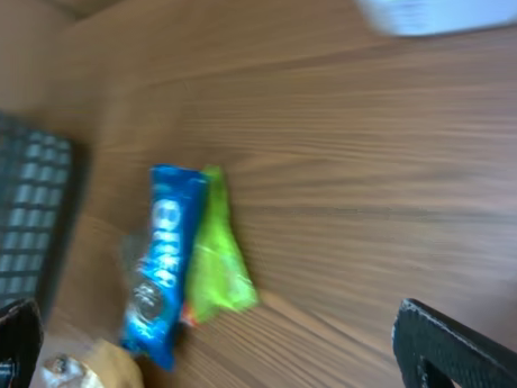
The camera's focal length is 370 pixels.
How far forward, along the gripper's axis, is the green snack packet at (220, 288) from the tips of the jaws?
18.9 centimeters more.
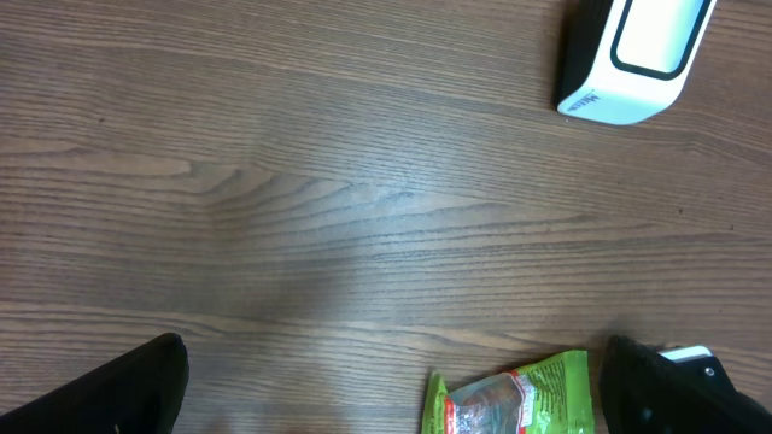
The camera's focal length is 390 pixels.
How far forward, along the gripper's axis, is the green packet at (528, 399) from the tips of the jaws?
17.2 centimeters more.
